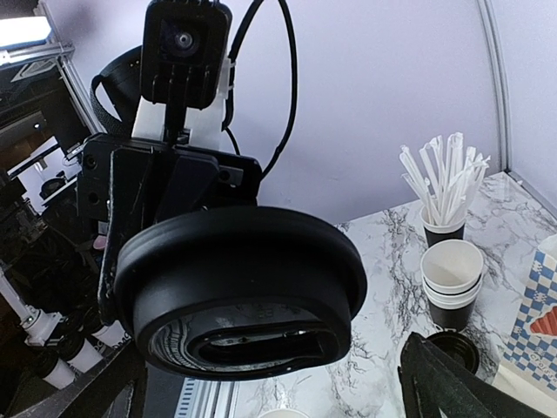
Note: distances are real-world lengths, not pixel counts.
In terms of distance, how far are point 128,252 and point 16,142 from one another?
4.802 metres

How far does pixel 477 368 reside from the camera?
11.08 inches

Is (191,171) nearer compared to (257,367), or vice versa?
(257,367)

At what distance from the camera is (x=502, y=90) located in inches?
22.13

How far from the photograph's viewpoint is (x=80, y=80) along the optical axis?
0.652 metres

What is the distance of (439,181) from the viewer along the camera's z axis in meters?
0.477

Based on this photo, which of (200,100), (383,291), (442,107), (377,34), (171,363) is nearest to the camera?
(171,363)

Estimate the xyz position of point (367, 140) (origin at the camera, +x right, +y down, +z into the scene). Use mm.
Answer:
(237, -164, 703)

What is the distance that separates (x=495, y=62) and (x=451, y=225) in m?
0.470

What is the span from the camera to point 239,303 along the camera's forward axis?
0.231 feet

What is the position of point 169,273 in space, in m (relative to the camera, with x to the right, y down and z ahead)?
(-0.026, 0.017, 0.072)

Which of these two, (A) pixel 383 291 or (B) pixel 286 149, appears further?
(B) pixel 286 149

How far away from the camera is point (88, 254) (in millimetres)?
1969

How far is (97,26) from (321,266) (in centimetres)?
81.7

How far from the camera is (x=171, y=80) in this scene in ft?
0.388

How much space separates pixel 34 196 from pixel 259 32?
11.564 ft

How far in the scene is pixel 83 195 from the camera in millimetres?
144

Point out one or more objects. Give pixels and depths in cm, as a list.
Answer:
- round black lid (239,287): 7.0 cm
